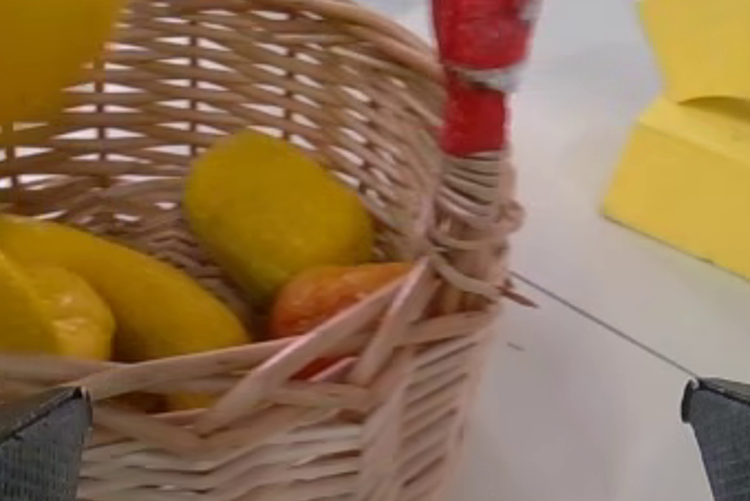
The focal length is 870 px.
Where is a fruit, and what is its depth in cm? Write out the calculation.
Position in the image: (270, 212)
Opposite edges: (222, 269), (324, 167)
Span in the image = sqrt((324 - 222)**2 + (269 - 167)**2) = 144 px
Physical span ~ 4.7 cm
Distance from the camera = focal length * physical span / span in the image = 870 * 4.7 / 144 = 28.4 cm
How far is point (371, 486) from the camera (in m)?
0.177
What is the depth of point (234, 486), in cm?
15.2
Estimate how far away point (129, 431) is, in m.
0.139
